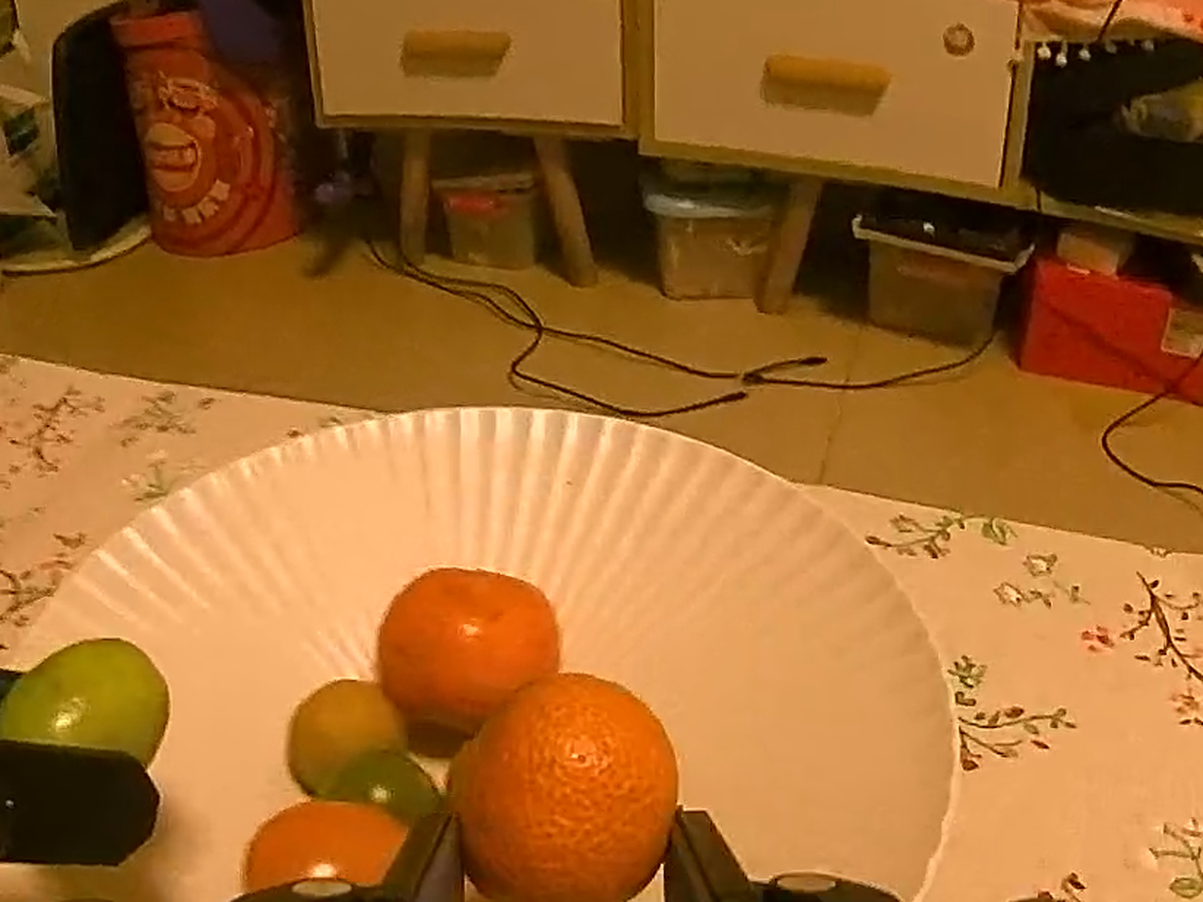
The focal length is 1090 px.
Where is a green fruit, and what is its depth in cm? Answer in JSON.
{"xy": [95, 693], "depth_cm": 17.0}
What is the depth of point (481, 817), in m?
0.144
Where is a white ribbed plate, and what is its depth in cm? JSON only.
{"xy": [696, 581], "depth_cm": 27.3}
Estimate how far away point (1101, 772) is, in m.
0.246
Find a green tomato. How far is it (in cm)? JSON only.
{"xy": [388, 779], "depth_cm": 22.2}
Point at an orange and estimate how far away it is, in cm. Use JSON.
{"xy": [566, 785], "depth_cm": 14.0}
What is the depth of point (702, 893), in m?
0.116
